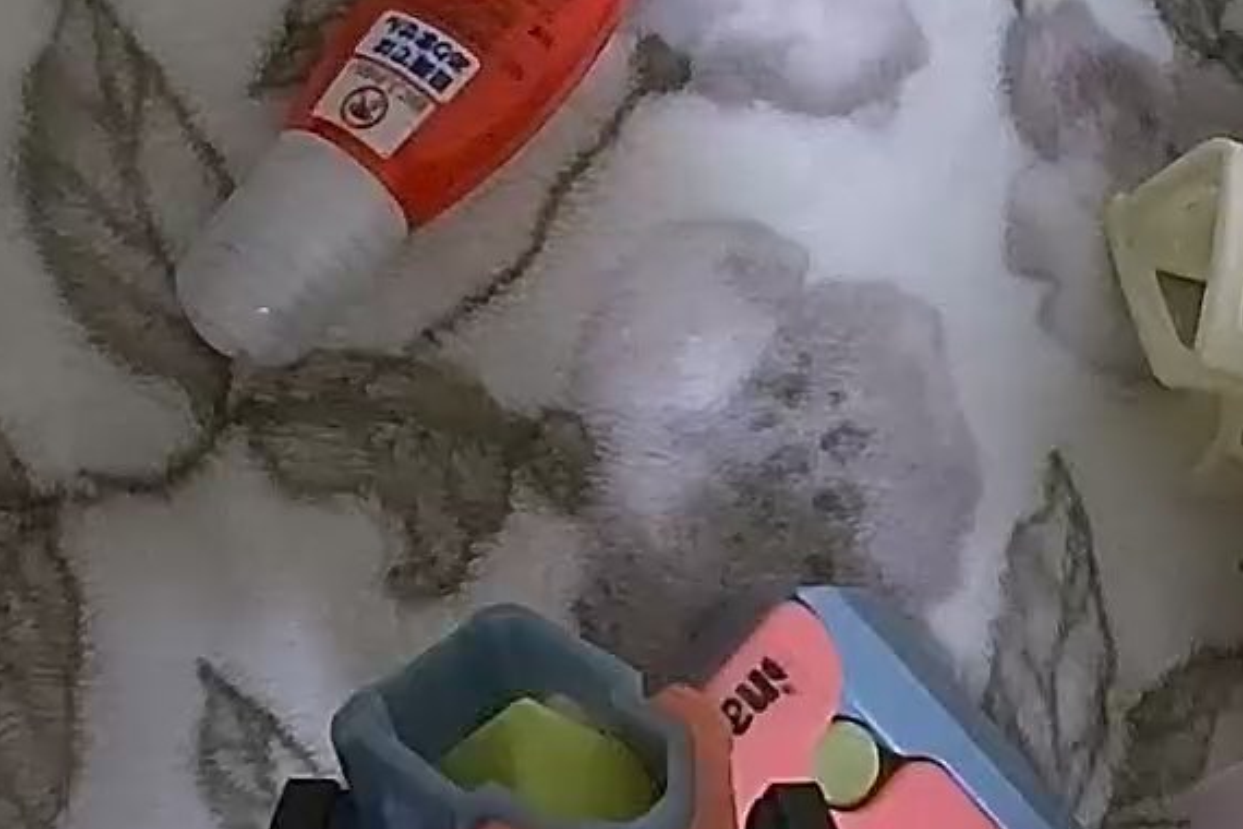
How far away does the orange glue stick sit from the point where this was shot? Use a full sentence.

The distance from the camera to the orange glue stick is 15.1 centimetres.

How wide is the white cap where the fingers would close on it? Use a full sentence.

For the white cap, the width is 1.8 centimetres.

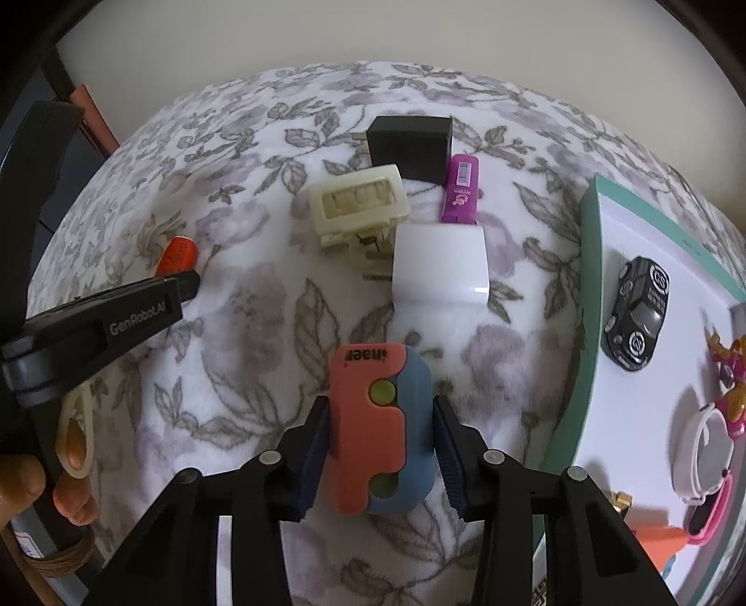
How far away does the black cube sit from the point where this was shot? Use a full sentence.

The distance from the camera to the black cube is 14.5 centimetres.

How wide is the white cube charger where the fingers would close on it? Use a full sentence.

For the white cube charger, the width is 4.1 centimetres.

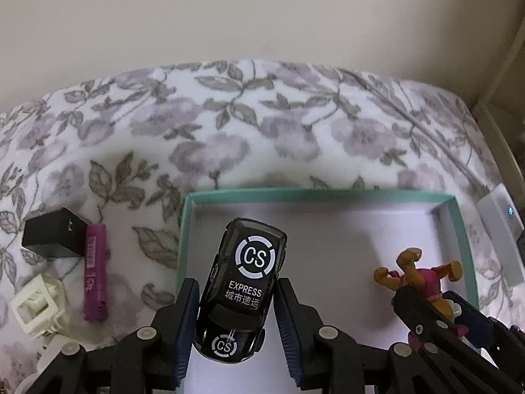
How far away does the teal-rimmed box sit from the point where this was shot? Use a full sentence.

The distance from the camera to the teal-rimmed box is 17.8 centimetres.

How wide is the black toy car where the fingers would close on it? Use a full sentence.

For the black toy car, the width is 2.9 centimetres.

